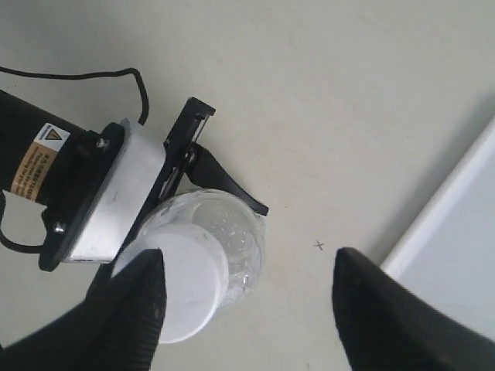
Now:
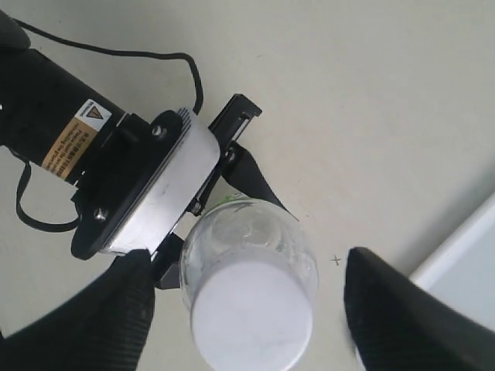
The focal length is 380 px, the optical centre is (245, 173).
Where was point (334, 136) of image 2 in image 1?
[300, 126]
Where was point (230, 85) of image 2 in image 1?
[195, 91]
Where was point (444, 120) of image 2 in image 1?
[403, 96]
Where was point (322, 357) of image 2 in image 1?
[318, 341]
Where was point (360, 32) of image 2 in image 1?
[312, 23]
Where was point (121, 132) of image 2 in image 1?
[77, 149]
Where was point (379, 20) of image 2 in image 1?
[328, 8]
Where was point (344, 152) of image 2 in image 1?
[312, 140]
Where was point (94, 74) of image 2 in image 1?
[66, 100]
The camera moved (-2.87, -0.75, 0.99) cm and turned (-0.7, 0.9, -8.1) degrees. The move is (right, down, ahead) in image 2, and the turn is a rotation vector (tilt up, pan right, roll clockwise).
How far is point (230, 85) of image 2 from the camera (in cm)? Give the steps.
Same point in image 1: (195, 91)
Lens distortion: small
With the camera's turn undone = (195, 91) rotated by (0.7, -0.9, 8.1) degrees = (201, 79)
Disparity in x = 201 - 230 = -29 px
Pixels from centre = 201 - 245 = -44 px
Depth = (focal length * move right - pixels from centre * move ahead) / disparity = (380 * (-2.87) - (-44) * 0.99) / (-29) = (-1090.6 - (-43.56)) / (-29) = -1047.04 / (-29) = 36.1 cm
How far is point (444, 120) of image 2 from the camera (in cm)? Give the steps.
Same point in image 1: (403, 96)
Lens distortion: small
With the camera's turn undone = (403, 96) rotated by (0.7, -0.9, 8.1) degrees = (406, 114)
Disparity in x = 406 - 444 = -38 px
Pixels from centre = 406 - 245 = 161 px
Depth = (focal length * move right - pixels from centre * move ahead) / disparity = (380 * (-2.87) - 161 * 0.99) / (-38) = (-1090.6 - 159.39) / (-38) = -1249.99 / (-38) = 32.9 cm
